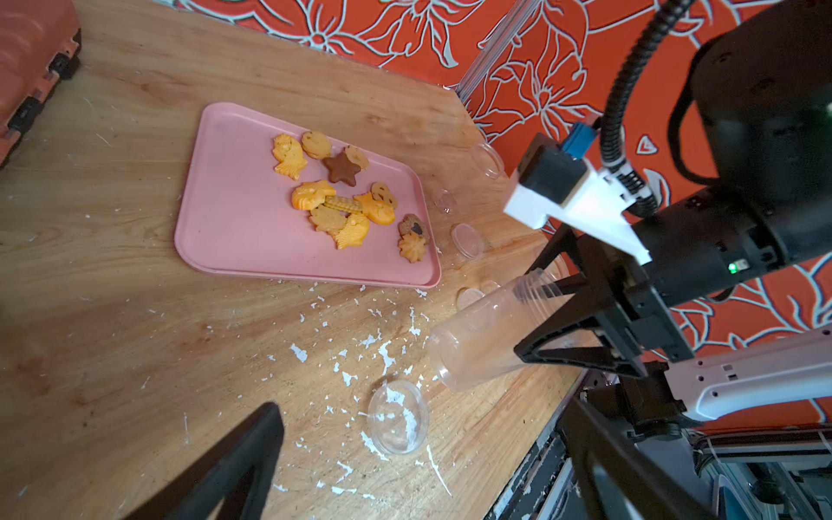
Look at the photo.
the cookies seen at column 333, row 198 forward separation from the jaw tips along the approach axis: 30 cm
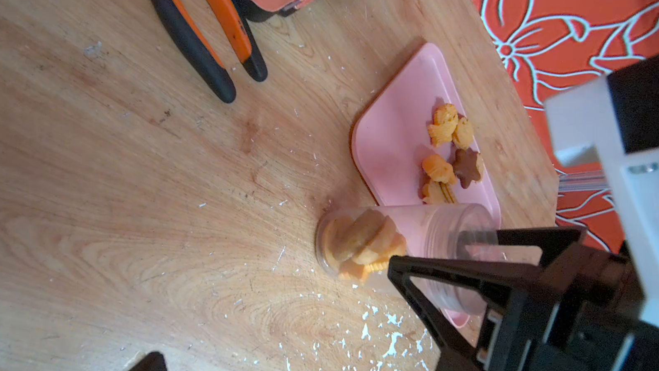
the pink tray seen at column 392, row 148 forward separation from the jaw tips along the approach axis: 25 cm
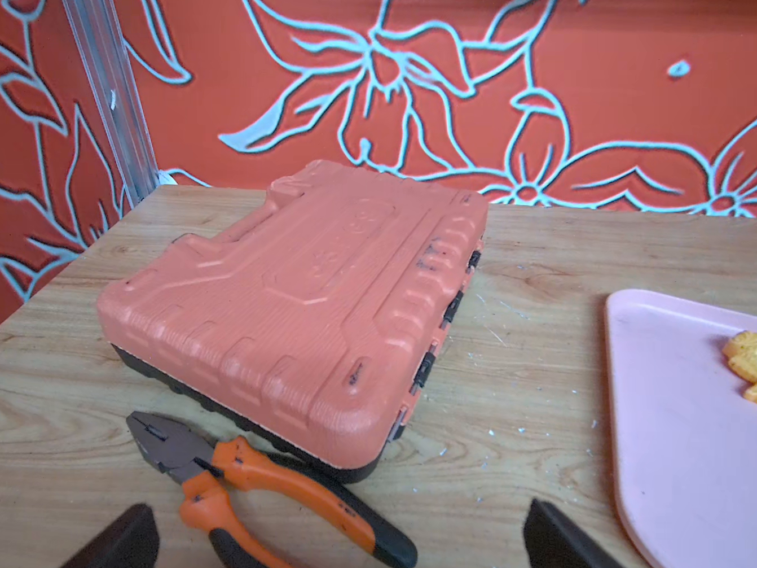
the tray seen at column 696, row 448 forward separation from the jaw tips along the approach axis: 9 cm
